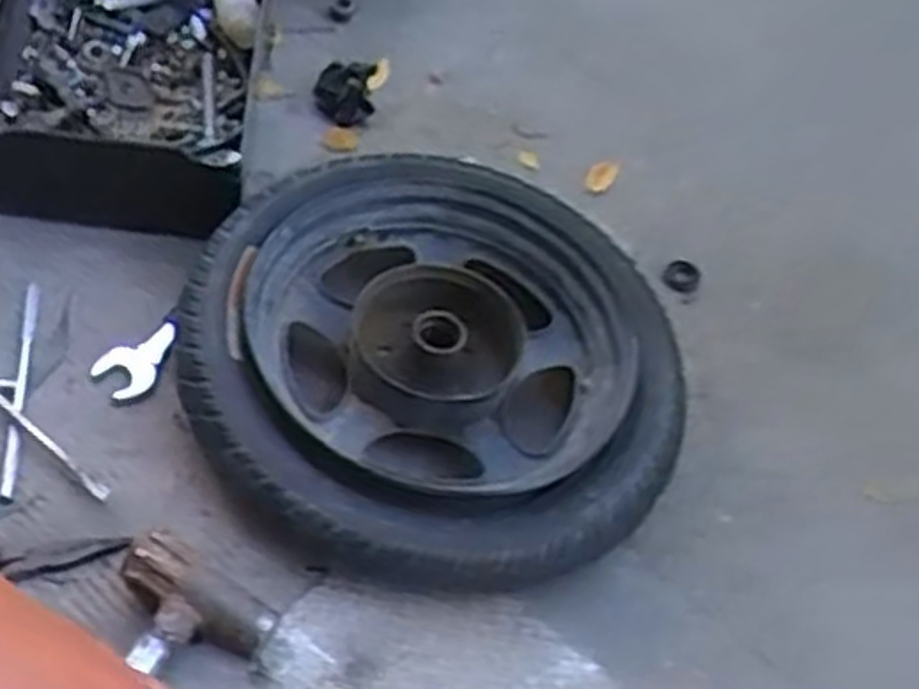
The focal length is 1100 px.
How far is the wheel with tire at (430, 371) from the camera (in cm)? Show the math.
Edge pixels: (175, 381), (685, 381)
True size ≈ 34.6 cm
Size in pixels = 685 − 175 = 510 px
Distance = focal length × true size / size in pixels = 1100 × 34.6 / 510 = 74.6 cm
